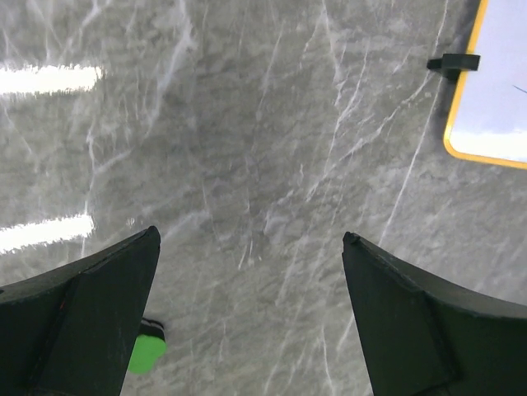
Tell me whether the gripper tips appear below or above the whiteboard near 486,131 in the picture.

Below.

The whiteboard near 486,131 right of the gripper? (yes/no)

Yes.

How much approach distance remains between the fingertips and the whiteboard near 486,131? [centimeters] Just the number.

16.7

